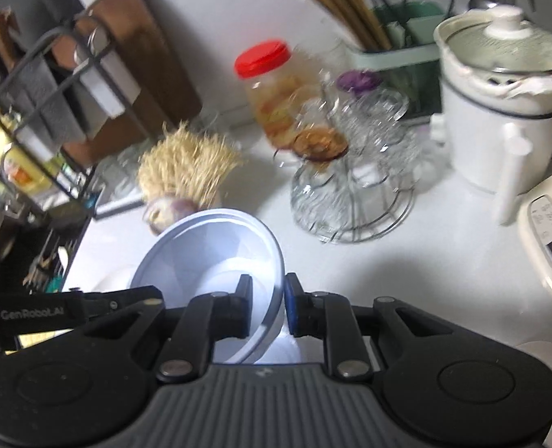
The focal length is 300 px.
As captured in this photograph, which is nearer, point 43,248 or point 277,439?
point 277,439

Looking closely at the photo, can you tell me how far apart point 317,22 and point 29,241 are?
112.3cm

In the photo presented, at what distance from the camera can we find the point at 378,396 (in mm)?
50

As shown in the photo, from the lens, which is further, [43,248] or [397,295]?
[43,248]

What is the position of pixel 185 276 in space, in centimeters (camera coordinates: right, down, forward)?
(-6.1, 3.6, 19.7)

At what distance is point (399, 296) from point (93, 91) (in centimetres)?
51.0

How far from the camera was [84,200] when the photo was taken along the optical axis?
0.697 metres

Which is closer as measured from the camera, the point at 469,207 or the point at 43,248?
the point at 469,207

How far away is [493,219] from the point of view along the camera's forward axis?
0.302 m

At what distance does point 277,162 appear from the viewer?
50.1 centimetres

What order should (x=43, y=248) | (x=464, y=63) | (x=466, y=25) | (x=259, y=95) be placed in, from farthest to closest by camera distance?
(x=43, y=248) → (x=259, y=95) → (x=466, y=25) → (x=464, y=63)

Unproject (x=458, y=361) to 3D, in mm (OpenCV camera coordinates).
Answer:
(41, 32, 54)

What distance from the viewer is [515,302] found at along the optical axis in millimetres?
241

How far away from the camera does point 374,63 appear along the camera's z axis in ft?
1.166

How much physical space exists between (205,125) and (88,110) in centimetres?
21.3

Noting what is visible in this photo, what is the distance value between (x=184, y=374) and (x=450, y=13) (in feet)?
1.660

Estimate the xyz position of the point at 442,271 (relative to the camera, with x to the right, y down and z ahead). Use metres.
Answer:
(0.186, 0.055, 0.299)

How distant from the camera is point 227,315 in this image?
96mm

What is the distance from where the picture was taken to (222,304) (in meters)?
0.096

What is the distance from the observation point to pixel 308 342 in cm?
28.6

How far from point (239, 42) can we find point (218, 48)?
0.039 m

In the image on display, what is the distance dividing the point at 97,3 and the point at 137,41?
11.7 centimetres

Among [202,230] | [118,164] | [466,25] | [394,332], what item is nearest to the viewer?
[394,332]
